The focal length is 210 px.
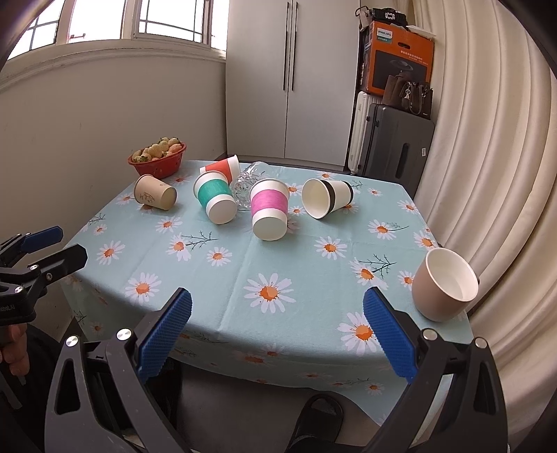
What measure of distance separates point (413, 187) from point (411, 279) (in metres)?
1.103

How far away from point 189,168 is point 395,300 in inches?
24.40

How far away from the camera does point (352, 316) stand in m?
0.246

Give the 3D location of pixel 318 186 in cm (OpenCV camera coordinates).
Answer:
(7.9, -8.3, 38.2)

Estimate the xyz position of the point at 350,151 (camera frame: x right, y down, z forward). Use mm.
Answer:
(584, -628, 1517)

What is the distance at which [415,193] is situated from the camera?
1131mm

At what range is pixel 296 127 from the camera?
1.519m

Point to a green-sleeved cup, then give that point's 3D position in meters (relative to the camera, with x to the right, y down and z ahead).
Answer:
[215, 198], at (-0.104, -0.058, 0.354)

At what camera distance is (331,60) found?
1.132 m

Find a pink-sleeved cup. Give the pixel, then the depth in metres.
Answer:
(269,209), 0.329 metres

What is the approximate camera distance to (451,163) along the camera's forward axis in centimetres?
75.8

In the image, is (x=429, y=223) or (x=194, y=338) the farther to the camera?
(x=429, y=223)

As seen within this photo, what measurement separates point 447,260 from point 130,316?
50.6 cm

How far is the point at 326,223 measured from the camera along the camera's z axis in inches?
15.64

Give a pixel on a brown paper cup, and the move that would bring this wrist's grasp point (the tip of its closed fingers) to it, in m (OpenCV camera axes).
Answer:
(156, 192), offset (-0.248, -0.118, 0.258)

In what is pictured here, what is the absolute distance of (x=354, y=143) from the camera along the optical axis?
1.421 meters

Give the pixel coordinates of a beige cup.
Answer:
(444, 284)

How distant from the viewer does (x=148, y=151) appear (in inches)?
18.83

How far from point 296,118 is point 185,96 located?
0.842 m

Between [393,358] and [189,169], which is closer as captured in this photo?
[393,358]

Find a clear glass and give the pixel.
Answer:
[248, 186]

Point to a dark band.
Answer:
(332,197)

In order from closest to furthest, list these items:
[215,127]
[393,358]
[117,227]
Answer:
[393,358]
[117,227]
[215,127]
